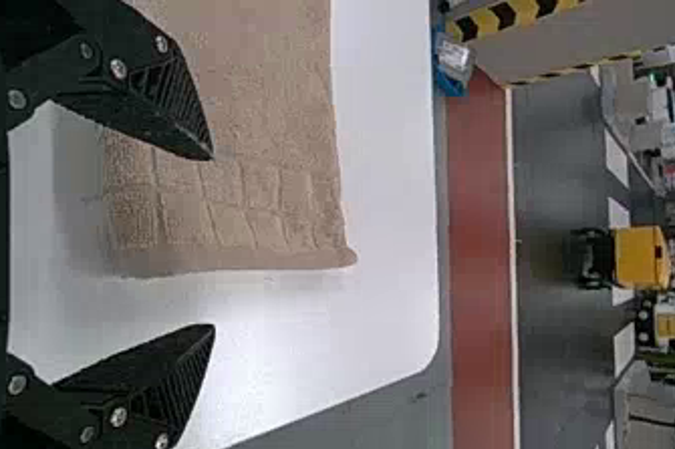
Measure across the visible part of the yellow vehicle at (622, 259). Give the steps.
True size ≈ 55.6 cm
Edges: (622, 228), (622, 286)
Apparent size = 286 − 228 = 58 px
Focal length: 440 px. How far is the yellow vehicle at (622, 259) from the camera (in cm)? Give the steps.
Distance = focal length × true size ÷ apparent size = 440 × 55.6 ÷ 58 = 421.8 cm
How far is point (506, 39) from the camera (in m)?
2.236
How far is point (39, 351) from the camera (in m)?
0.188
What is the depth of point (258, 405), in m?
0.273
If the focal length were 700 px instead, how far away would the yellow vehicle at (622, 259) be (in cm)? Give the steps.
Distance = focal length × true size ÷ apparent size = 700 × 55.6 ÷ 58 = 671.0 cm
